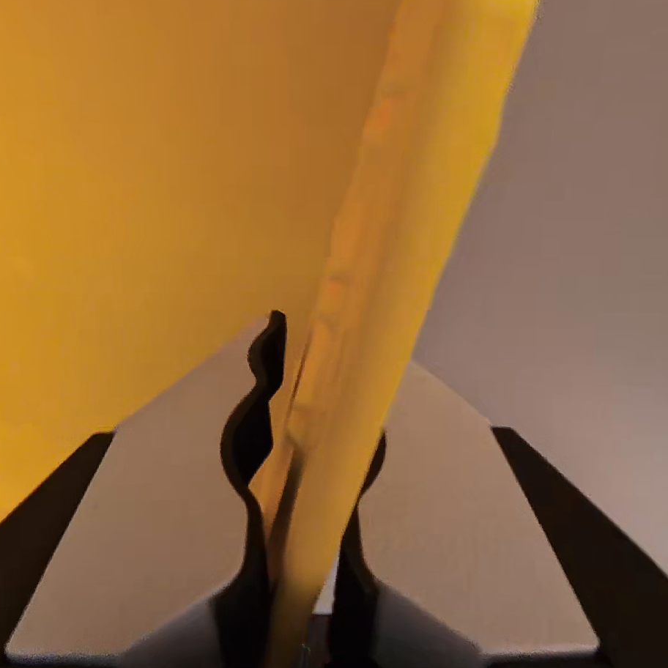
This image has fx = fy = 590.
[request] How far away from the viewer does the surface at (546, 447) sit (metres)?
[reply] 0.293
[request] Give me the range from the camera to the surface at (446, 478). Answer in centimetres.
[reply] 8.6
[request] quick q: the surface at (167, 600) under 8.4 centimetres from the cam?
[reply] Yes.
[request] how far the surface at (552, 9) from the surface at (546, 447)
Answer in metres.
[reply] 0.193
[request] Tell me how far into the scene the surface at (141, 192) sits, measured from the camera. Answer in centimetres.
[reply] 16.7
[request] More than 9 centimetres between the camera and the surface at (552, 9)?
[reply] Yes.
